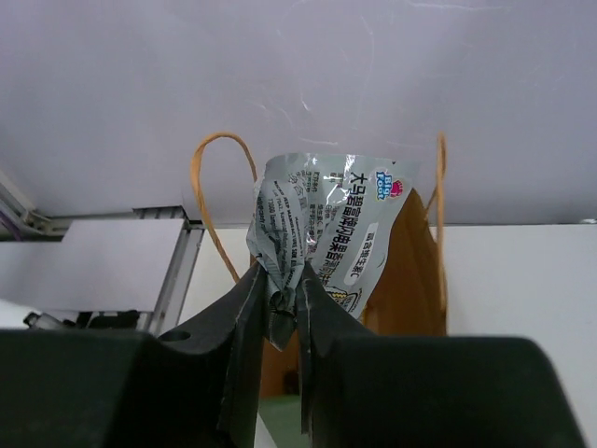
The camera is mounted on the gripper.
Input: How far is pixel <514, 264> from me, looking through this camera?
Output: It's roughly 0.552 meters from the lens.
Input: What's the camera's distance to pixel <201, 43>?
Output: 0.449 meters or so.
Input: Pixel <90, 46> is how far from the camera?
Output: 0.456 meters.
Input: Tell me how far into the scene pixel <52, 63> sits, measured from the camera.
Output: It's about 0.475 meters away.
